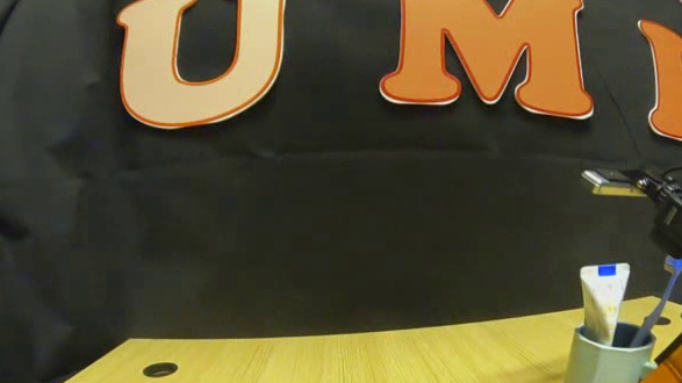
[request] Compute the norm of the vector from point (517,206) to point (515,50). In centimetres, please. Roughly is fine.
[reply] 29 centimetres
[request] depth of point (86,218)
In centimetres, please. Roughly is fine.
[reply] 51 centimetres
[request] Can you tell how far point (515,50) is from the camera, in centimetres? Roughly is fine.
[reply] 51 centimetres
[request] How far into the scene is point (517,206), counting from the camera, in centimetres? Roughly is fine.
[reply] 53 centimetres
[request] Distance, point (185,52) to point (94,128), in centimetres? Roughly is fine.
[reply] 20 centimetres
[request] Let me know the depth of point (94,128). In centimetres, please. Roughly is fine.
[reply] 50 centimetres
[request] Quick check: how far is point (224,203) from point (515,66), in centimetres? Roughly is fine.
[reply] 49 centimetres
